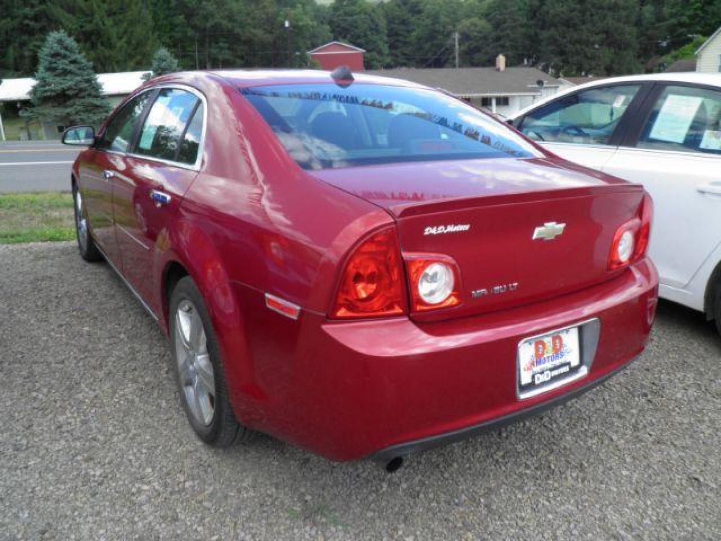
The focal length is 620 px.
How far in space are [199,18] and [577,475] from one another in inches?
2995

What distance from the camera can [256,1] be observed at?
7794cm

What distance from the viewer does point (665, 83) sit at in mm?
3928

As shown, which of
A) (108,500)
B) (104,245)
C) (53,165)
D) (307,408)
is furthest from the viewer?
(53,165)

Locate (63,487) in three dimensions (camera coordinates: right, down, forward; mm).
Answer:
(-1155, 841, 2398)

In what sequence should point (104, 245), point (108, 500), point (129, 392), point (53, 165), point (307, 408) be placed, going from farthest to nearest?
point (53, 165), point (104, 245), point (129, 392), point (108, 500), point (307, 408)

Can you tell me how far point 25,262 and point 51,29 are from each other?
198 feet

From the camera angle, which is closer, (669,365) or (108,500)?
(108,500)

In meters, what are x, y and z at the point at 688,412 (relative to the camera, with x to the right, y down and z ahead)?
(1.56, 0.68, 2.94)

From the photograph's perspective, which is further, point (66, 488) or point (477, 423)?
point (66, 488)

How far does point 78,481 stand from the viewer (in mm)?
2438

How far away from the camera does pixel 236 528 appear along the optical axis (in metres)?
2.19

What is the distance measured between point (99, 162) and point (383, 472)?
2.94m

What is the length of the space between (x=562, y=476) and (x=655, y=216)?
1.96m

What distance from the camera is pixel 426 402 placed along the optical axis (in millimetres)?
1896

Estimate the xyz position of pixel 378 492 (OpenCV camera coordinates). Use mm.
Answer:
(69, 860, 2396)

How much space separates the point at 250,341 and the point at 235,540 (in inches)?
27.0

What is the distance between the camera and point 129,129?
3.78 meters

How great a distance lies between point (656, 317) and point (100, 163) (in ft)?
12.7

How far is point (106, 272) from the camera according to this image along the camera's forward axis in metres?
5.08

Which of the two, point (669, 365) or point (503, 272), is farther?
point (669, 365)

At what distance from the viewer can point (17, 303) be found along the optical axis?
14.5ft

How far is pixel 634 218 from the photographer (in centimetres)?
248
